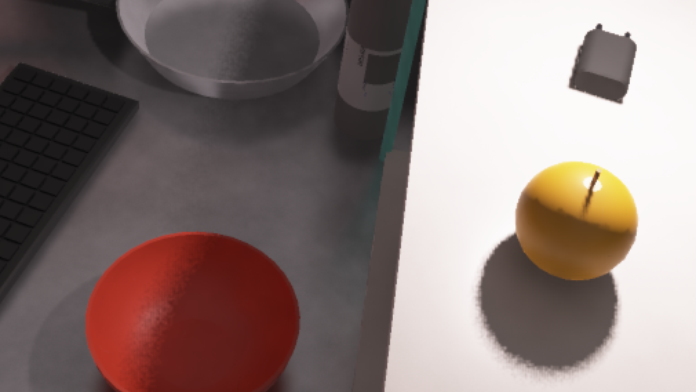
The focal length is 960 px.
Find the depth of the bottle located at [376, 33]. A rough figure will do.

844 millimetres

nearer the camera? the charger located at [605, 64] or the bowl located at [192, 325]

the charger

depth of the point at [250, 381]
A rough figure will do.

746 millimetres

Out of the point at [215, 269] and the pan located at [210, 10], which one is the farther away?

the pan located at [210, 10]

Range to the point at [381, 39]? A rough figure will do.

848 millimetres

